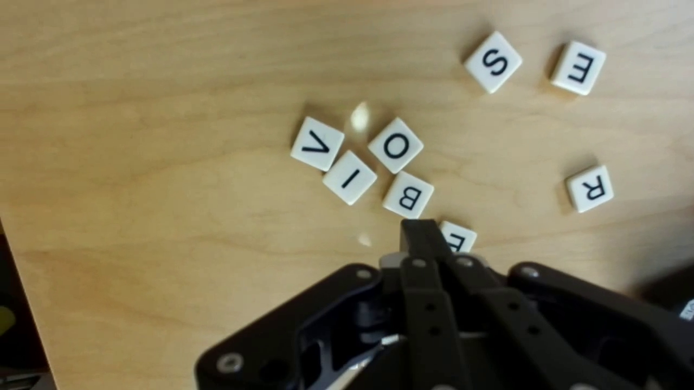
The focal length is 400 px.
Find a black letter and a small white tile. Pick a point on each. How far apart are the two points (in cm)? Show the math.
Black letter: pixel (492, 52), depth ≈ 16.8 cm
Small white tile: pixel (319, 138), depth ≈ 17.1 cm
Offset across the image ≈ 8.2 cm
Depth offset = 17.1 - 16.8 = 0.3 cm
Total distance = sqrt(offset across the image^2 + depth offset^2) = sqrt(8.2^2 + 0.3^2) = 8.2 cm
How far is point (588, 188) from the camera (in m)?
0.191
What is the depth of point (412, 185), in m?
0.182
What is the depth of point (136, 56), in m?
0.158
